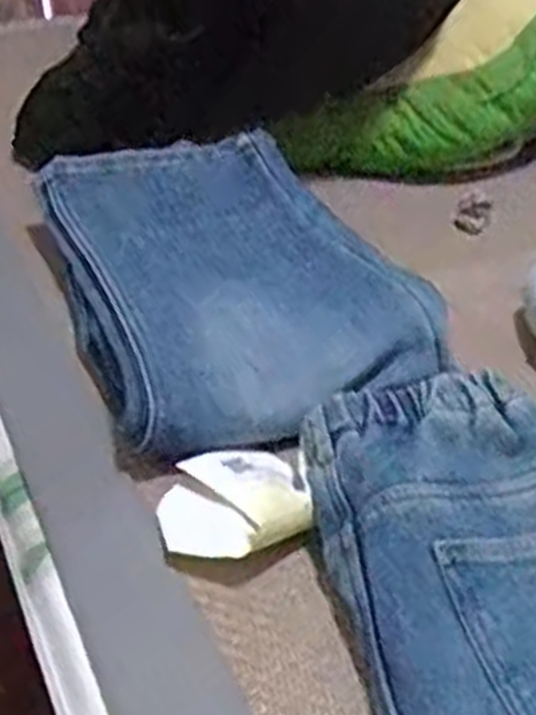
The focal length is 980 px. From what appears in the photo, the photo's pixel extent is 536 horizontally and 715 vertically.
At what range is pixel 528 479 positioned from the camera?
535mm

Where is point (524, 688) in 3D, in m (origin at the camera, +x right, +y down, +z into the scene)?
(0.117, 0.152, 0.442)

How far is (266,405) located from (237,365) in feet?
0.140

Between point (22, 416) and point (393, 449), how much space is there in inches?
24.28

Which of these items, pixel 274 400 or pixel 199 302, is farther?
pixel 199 302

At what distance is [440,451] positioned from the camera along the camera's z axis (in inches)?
21.02

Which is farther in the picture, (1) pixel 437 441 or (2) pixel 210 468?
(2) pixel 210 468

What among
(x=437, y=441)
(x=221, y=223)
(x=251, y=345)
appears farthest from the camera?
(x=221, y=223)

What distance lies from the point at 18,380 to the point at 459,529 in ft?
2.154

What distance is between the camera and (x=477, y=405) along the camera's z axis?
0.560m

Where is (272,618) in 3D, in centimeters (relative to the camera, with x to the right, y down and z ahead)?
(0.2, 13.7, 51.0)

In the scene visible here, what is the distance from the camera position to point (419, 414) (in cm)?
55.4

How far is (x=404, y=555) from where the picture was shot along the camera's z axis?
0.479m

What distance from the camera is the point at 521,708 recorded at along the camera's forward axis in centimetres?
43.5

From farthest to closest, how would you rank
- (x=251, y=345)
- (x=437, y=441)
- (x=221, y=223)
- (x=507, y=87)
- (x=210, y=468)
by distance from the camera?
(x=507, y=87), (x=221, y=223), (x=251, y=345), (x=210, y=468), (x=437, y=441)

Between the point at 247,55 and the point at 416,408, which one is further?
the point at 247,55

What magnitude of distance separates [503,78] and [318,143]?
0.189 meters

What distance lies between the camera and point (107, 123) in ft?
3.288

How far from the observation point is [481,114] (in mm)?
962

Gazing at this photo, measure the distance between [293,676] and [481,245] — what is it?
50.6cm

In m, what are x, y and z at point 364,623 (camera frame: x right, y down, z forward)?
(0.046, 0.128, 0.469)

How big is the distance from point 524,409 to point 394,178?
498 mm

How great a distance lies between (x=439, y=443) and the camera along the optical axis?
0.539m
